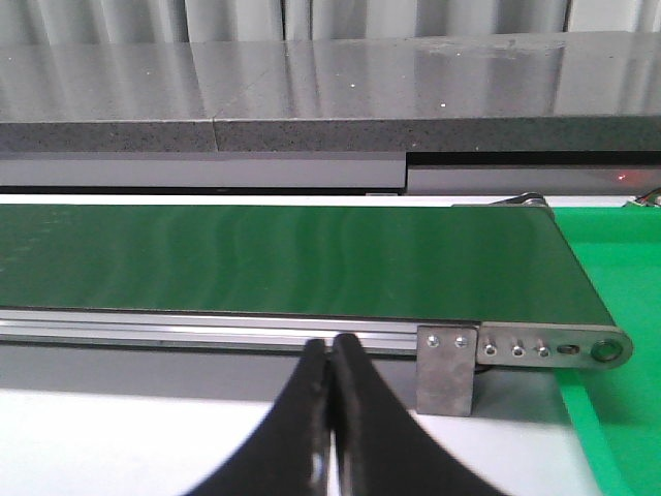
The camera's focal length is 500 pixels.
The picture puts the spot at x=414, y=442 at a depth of 2.9 inches.
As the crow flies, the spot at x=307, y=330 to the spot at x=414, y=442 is 9.1 inches.
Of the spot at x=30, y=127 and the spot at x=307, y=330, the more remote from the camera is the spot at x=30, y=127.
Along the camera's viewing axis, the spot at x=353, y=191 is 23.7 inches out.
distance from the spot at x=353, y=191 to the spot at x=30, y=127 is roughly 15.4 inches
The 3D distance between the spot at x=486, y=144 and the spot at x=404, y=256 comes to 9.8 inches.
